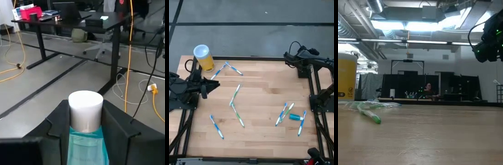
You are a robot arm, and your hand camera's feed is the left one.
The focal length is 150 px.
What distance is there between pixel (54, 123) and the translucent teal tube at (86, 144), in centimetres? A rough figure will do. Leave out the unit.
4
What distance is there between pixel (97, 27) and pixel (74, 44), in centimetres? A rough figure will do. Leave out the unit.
192
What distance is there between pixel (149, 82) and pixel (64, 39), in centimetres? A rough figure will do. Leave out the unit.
235
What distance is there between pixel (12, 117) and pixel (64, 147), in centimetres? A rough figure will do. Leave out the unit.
168
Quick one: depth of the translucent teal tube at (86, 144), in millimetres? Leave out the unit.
99
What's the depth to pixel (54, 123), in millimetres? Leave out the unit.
69
